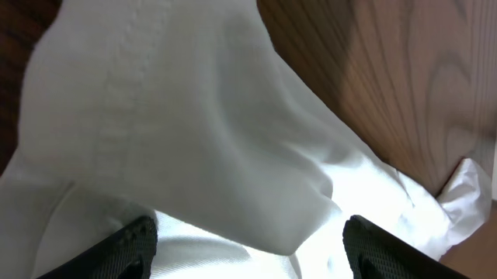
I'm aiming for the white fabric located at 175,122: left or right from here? left
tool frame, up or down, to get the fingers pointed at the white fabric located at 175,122 up
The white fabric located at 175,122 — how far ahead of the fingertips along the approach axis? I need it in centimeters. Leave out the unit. 0.5
